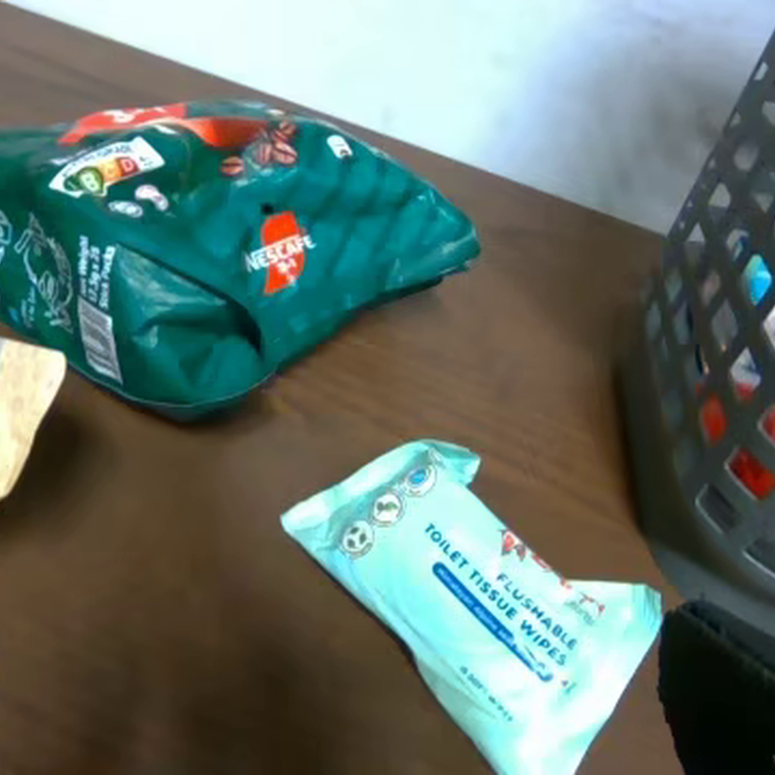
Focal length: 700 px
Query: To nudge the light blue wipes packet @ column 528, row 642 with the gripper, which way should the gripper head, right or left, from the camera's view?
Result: Right.
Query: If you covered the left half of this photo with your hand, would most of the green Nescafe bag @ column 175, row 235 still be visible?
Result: No.
